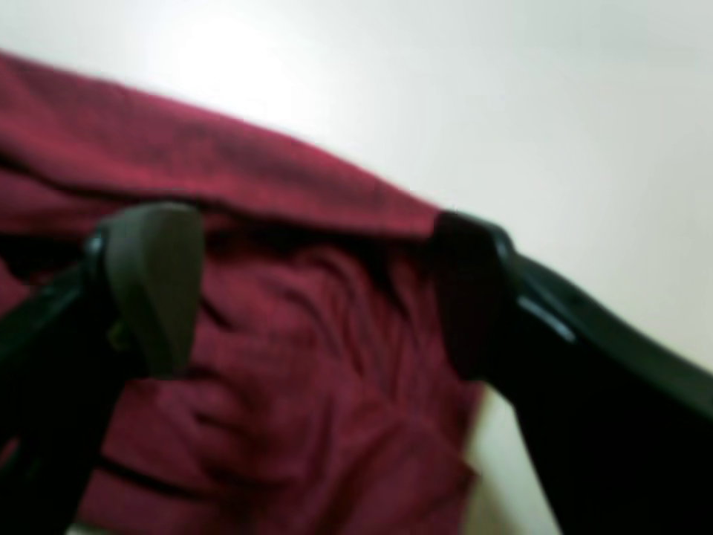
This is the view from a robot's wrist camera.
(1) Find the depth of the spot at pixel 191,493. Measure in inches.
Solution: approx. 5.5 inches
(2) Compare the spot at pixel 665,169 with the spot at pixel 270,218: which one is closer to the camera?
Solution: the spot at pixel 270,218
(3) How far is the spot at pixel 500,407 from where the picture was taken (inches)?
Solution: approx. 6.8 inches
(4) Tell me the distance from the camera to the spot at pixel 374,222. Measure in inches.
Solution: approx. 6.5 inches
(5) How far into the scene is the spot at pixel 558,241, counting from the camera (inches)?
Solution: approx. 7.6 inches
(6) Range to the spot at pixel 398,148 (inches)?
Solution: approx. 7.5 inches
